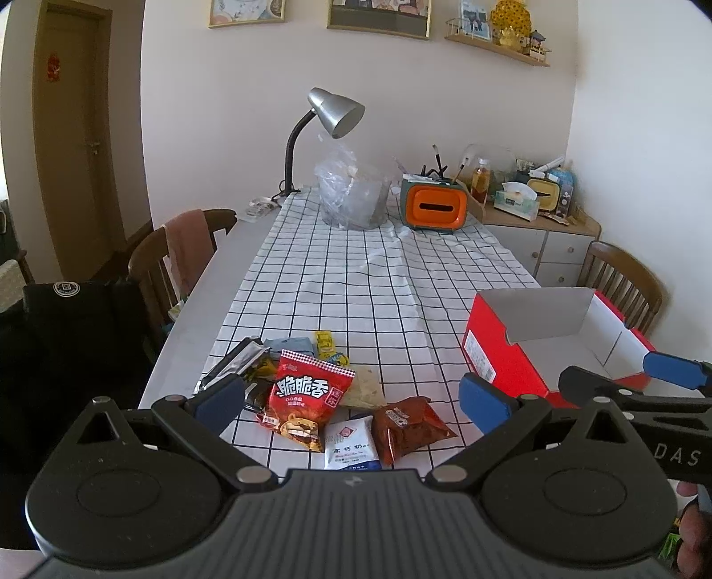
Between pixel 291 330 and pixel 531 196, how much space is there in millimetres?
1014

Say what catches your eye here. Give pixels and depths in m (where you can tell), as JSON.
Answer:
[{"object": "counter", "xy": [249, 250], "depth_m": 0.811}, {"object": "crumpled clear plastic bag", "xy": [352, 192]}, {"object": "orange tissue holder", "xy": [436, 207], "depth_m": 0.925}, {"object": "blue packet", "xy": [292, 345]}, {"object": "silver desk lamp", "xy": [334, 112], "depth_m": 0.866}, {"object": "crinkled brown cookie packet", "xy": [407, 426], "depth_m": 0.343}]

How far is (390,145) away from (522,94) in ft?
2.158

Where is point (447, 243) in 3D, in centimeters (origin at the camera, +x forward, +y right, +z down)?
(90.9, 26.8, -15.0)

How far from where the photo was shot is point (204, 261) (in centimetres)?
98.5

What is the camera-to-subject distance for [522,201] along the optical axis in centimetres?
108.7

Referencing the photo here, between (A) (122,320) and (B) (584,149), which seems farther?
(B) (584,149)

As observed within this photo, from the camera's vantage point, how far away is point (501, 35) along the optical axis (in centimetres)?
89.3

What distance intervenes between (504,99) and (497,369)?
4.092ft

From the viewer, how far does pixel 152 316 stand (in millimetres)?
807

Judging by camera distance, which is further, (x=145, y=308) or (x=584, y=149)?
(x=584, y=149)

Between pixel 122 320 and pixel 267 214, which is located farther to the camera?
pixel 267 214

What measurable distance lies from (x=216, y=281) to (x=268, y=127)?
0.759 m

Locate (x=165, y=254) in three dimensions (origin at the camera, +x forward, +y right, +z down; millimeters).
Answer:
(864, -551, -124)

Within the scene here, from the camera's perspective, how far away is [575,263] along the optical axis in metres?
1.157

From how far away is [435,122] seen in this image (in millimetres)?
1169

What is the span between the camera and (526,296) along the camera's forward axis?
1.640ft

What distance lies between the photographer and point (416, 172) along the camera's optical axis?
4.173ft
